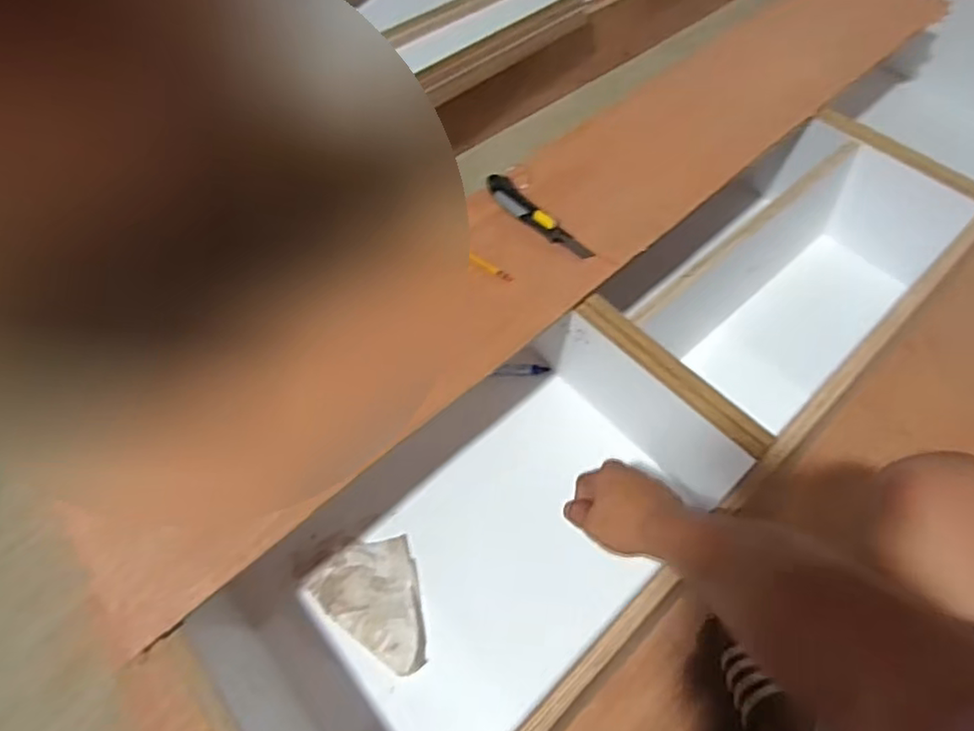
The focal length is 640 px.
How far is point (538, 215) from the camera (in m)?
0.834
